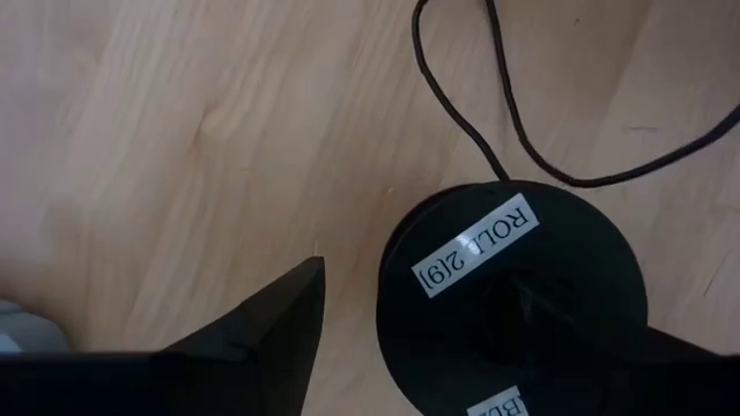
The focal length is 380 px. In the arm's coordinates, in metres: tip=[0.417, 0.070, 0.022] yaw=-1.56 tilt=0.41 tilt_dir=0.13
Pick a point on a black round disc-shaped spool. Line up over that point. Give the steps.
Black round disc-shaped spool: pixel (508, 288)
Where the gripper would land: (407, 277)
Offset right in the image ≈ 0.023 m
Offset up in the image ≈ 0.000 m
Image right, in the arm's axes = (cos(yaw), sin(yaw)) = (cos(-1.56), sin(-1.56)) = (0.011, -1.000)
Image up, in the arm's axes = (-sin(yaw), cos(yaw)) = (1.000, 0.011)
Move = offset right · image right + offset up · image up = 0.023 · (0.011, -1.000) + 0.000 · (1.000, 0.011) = (0.000, -0.023) m
Target = tip + move = (0.417, 0.070) + (0.000, -0.023) = (0.417, 0.047) m
Length of the move = √(0.000² + (-0.023)²) = 0.023 m
Lined up before moving (within 0.02 m)? 0.023 ≥ 0.02, so no
